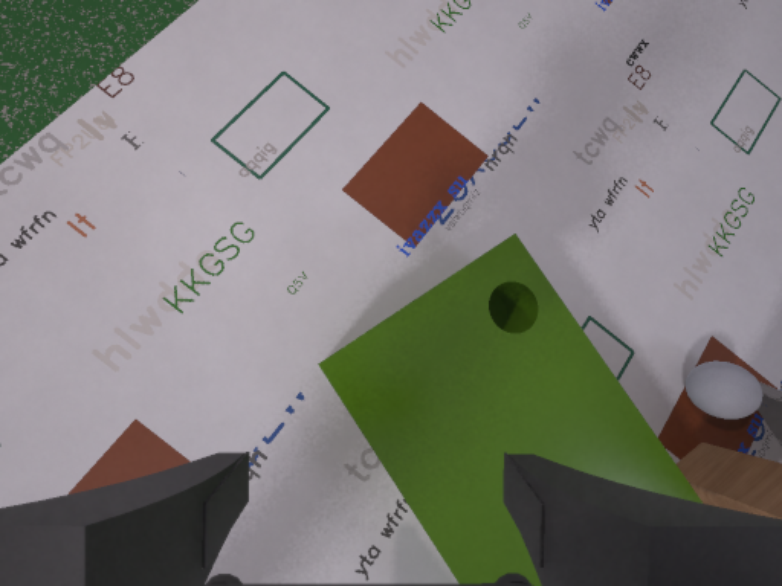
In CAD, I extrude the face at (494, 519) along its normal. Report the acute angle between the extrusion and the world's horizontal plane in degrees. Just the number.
90
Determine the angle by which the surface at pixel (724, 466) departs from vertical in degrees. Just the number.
0
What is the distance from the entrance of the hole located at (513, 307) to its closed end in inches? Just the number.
1.4
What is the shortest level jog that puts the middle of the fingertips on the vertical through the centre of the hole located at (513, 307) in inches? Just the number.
3.9
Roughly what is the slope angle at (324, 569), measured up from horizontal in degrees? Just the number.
0
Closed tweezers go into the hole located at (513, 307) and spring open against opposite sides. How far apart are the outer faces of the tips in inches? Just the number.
1.1
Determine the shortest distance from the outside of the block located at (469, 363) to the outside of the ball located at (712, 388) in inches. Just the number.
2.9
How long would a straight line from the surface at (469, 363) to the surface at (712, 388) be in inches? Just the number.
7.5
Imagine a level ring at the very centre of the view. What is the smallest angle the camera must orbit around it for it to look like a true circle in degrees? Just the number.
12
